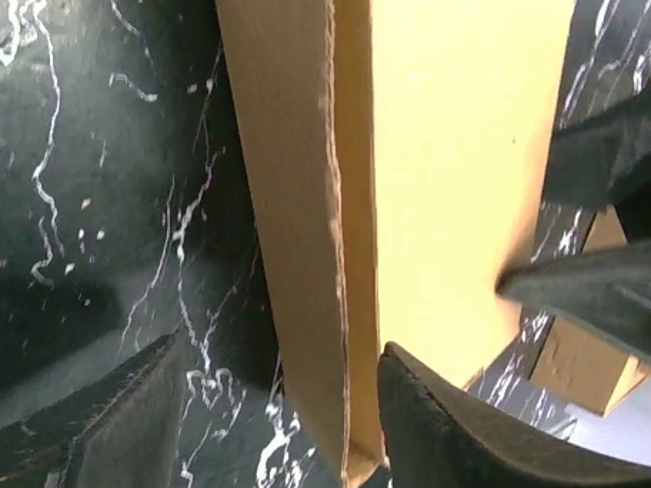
Does reaching the cardboard at (396,90) mean moving the hand left or right?
=> Relative to my fingers, the cardboard at (396,90) is on my right.
